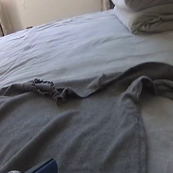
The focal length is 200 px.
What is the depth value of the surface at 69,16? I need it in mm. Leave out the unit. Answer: 2523
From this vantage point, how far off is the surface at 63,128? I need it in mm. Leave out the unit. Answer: 310
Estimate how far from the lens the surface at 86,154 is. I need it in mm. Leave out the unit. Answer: 247
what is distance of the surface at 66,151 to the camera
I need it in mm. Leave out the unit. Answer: 259
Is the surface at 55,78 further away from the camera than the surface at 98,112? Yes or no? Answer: yes
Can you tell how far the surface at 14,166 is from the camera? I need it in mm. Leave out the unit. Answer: 251
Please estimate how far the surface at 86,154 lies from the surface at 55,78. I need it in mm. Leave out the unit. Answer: 292
